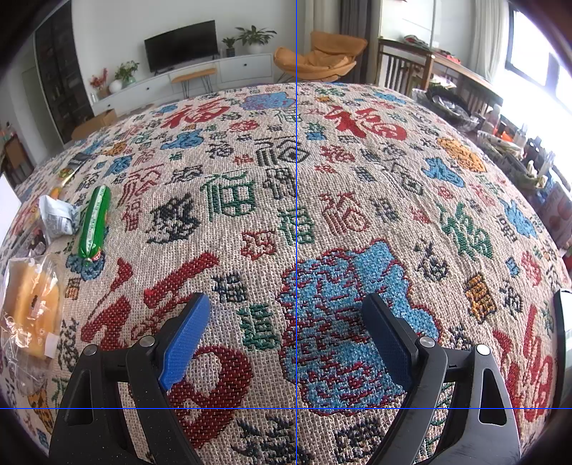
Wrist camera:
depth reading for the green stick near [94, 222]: 135 millimetres
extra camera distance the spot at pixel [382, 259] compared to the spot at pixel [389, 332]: 55 millimetres
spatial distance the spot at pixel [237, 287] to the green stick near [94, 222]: 139 millimetres
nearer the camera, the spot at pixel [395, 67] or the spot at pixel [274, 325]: The spot at pixel [274, 325]
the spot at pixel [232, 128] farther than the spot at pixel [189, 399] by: 169 millimetres
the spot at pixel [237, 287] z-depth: 124 millimetres
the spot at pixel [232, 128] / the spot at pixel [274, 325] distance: 240 millimetres
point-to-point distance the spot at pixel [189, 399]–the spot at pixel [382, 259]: 140 millimetres
